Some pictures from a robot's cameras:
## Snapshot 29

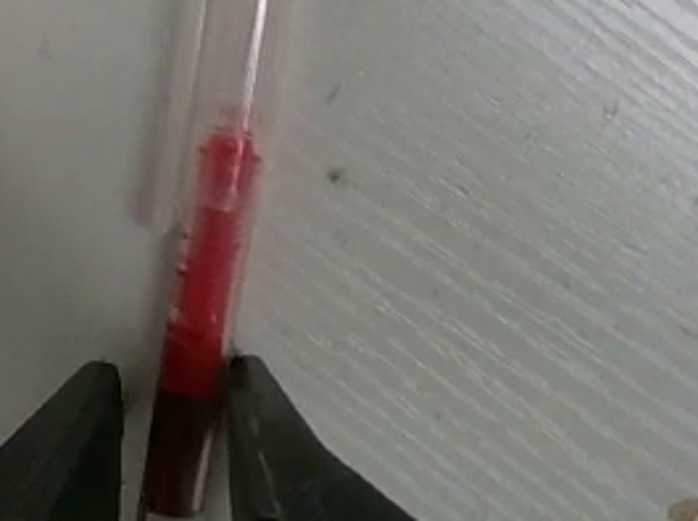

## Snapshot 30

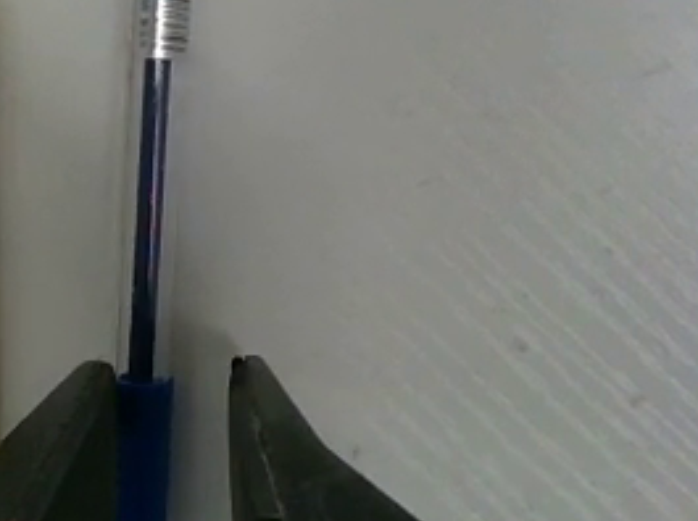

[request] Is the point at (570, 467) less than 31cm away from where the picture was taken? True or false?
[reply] true
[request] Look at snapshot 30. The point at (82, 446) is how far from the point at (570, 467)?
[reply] 7.1cm
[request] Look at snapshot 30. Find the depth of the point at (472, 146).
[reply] 15.0cm
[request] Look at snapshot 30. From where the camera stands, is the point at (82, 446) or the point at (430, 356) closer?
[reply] the point at (82, 446)
